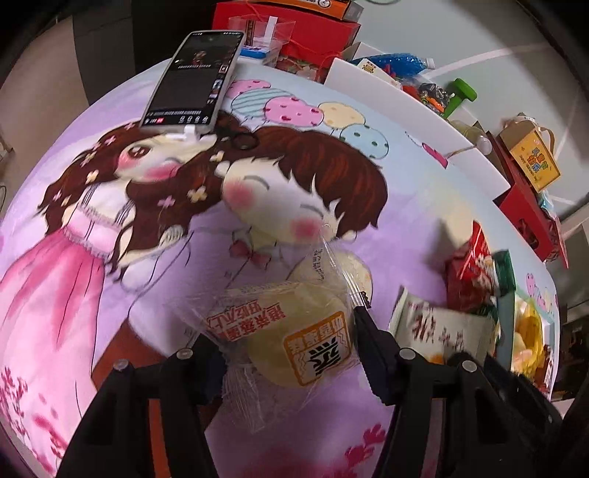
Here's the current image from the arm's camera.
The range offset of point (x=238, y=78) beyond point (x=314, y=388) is ten centimetres.
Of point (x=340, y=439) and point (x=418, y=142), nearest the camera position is point (x=340, y=439).
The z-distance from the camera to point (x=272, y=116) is twenty centimetres.
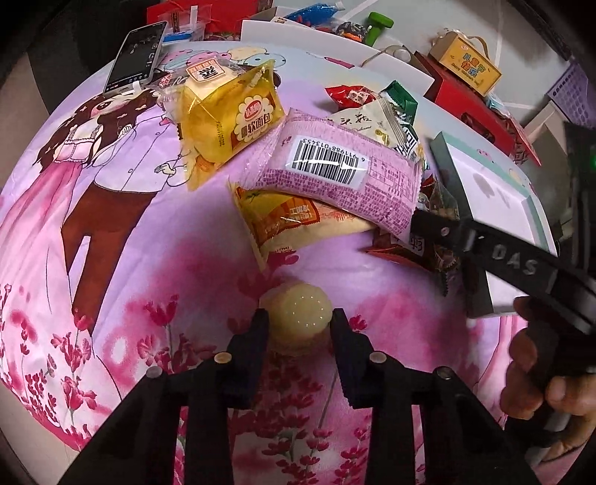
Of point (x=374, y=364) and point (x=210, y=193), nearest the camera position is point (x=374, y=364).
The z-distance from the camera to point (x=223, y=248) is fourteen centimetres.
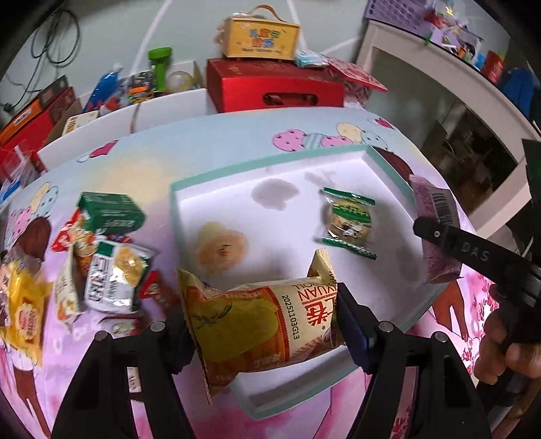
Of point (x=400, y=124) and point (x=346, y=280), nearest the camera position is point (x=346, y=280).
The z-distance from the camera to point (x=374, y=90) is seventy-six centimetres.
